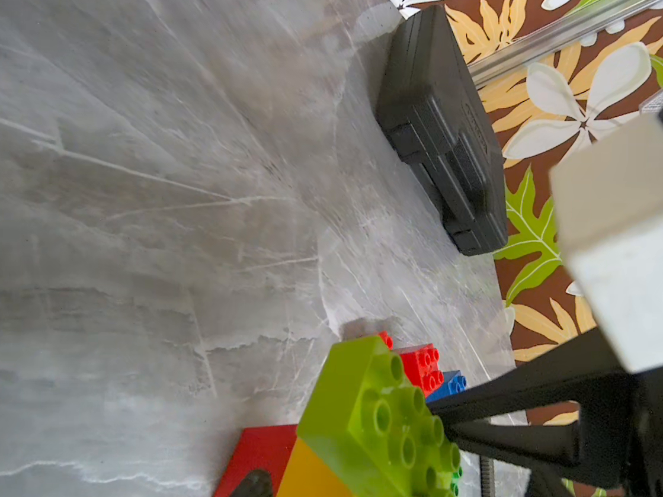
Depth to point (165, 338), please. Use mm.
Around 185 mm

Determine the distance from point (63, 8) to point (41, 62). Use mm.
Around 29 mm

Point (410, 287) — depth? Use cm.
Around 37.8 cm

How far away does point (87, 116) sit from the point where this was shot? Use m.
Around 0.186 m

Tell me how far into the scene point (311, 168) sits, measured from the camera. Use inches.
Around 11.8 in

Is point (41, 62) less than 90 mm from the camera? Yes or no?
No

